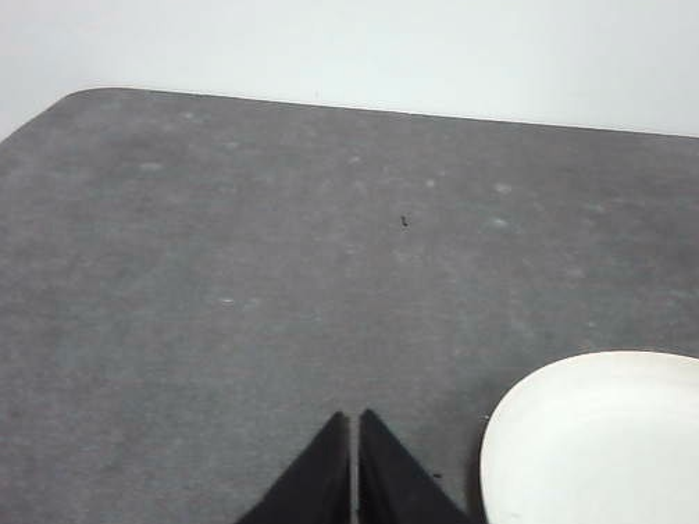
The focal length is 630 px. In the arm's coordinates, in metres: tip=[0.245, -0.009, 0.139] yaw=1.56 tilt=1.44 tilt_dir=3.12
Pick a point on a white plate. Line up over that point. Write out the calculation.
White plate: at (644, 478)
Where the gripper would land: below the image
Error right in the image ≈ 0.138 m
Error up in the image ≈ 0.112 m
Image right, in the arm's axes = (cos(yaw), sin(yaw)) = (cos(1.56), sin(1.56)) = (0.011, 1.000)
Image up, in the arm's axes = (-sin(yaw), cos(yaw)) = (-1.000, 0.011)
Move = error right × image right + error up × image up = 0.138 × (0.011, 1.000) + 0.112 × (-1.000, 0.011) = (-0.110, 0.139) m
Target = tip + move = (0.245, -0.009) + (-0.110, 0.139) = (0.135, 0.130) m
Length of the move = √((-0.110)² + 0.139²) = 0.177 m
Already lined up (within 0.02 m)? 0.177 ≥ 0.02, so no
